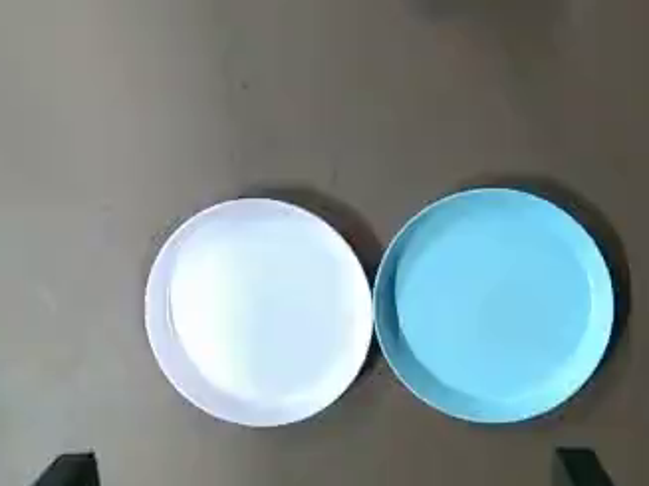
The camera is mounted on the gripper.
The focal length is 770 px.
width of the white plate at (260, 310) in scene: 184mm
